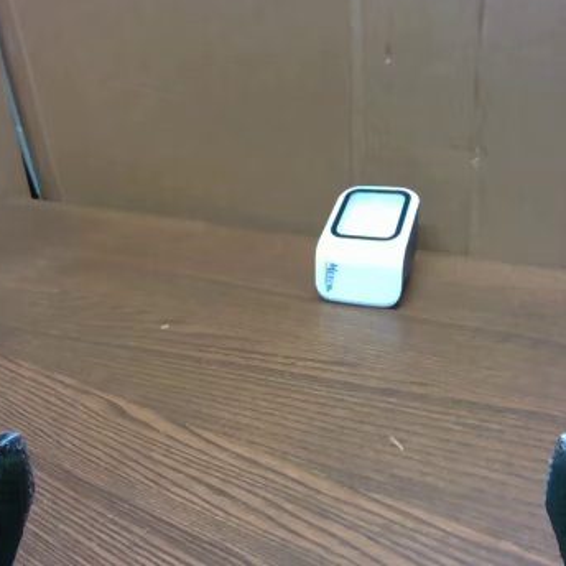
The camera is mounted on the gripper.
Along the tool axis, the white barcode scanner sits beyond the tool tip by 0.414 m.
With respect to the gripper tips, the lateral displacement of the white barcode scanner is 0.075 m right.
